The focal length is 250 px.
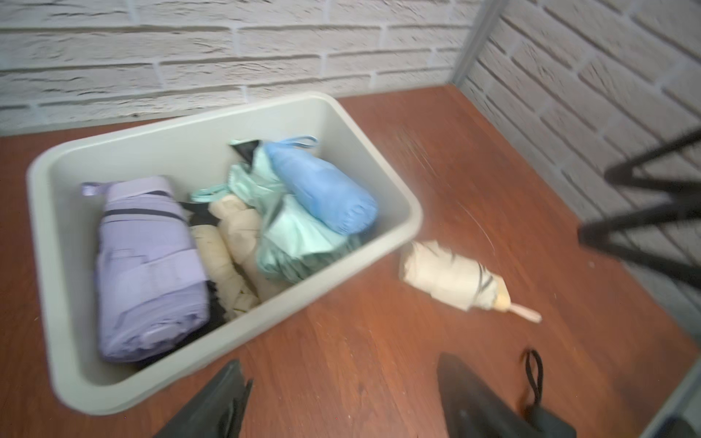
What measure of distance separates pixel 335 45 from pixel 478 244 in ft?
1.555

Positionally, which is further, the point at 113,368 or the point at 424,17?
the point at 424,17

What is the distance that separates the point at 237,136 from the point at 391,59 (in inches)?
19.54

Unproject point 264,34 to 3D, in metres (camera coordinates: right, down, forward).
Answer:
(-0.149, -0.328, 0.451)

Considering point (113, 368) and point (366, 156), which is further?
point (366, 156)

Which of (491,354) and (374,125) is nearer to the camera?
(491,354)

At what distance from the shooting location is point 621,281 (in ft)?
1.400

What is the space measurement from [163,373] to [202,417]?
0.383 ft

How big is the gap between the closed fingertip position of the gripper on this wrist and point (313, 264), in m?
0.157

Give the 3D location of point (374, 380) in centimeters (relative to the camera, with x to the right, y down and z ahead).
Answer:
(3.5, 17.6, 29.6)

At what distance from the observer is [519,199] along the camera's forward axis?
0.486 m

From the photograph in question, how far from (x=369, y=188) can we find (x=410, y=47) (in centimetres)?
49.8

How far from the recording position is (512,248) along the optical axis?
1.391 feet

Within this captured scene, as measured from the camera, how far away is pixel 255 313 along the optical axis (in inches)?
6.98

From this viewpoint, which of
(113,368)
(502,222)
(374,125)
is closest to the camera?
(113,368)

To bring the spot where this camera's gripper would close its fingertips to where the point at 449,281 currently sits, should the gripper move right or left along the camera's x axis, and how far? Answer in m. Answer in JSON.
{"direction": "right", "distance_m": 0.141}

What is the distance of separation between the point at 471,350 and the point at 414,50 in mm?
643

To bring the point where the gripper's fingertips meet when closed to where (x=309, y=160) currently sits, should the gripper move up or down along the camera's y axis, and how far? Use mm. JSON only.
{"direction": "up", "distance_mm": 118}

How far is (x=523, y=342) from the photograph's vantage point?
1.141 ft

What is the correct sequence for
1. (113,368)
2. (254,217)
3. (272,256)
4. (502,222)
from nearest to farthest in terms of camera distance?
(113,368)
(272,256)
(254,217)
(502,222)

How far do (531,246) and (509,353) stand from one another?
19.2 centimetres

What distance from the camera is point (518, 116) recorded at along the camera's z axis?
2.042 feet

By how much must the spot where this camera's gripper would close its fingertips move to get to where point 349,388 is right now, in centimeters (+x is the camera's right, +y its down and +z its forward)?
(0.5, 12.9, 19.3)

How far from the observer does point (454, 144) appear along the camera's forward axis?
0.539 meters

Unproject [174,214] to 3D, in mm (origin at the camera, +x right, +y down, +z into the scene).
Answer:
(-163, -9, 233)

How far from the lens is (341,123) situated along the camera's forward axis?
305 millimetres

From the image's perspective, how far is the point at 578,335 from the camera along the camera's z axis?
1.199ft
